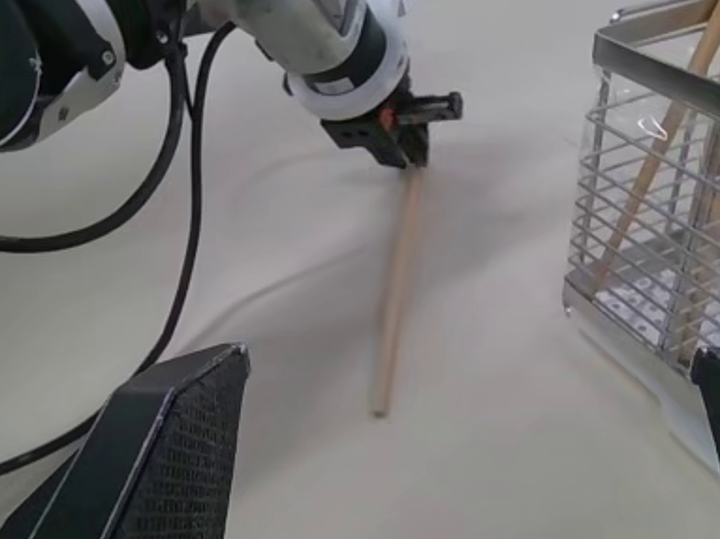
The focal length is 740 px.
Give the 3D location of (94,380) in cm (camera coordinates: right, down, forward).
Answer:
(-12.4, 5.2, 34.5)

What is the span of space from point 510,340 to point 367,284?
3.29 inches

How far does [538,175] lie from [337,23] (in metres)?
0.195

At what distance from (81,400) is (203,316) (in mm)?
74

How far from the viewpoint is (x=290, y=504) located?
0.927ft

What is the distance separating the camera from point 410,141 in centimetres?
45.5

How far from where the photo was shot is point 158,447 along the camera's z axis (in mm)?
68

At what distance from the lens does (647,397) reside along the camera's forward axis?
0.321m

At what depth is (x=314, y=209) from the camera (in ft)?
1.501

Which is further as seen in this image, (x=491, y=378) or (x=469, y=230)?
(x=469, y=230)

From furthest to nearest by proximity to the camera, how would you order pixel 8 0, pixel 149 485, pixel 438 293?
pixel 438 293 → pixel 8 0 → pixel 149 485

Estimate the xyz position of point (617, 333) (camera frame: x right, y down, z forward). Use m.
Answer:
(0.120, 0.030, 0.345)

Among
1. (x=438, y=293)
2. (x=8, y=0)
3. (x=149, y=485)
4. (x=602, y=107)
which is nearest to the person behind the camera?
(x=149, y=485)

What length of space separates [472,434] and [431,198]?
7.64 inches

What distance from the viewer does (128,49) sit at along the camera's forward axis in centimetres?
27.7

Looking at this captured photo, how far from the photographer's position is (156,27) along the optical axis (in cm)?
28.2

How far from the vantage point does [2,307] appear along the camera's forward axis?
395 mm

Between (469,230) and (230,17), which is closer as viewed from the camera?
(230,17)

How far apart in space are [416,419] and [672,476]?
10.4cm

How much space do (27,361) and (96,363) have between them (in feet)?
0.120

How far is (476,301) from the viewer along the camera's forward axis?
0.381 meters

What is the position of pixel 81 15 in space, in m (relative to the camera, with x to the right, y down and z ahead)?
(-0.093, -0.085, 0.253)
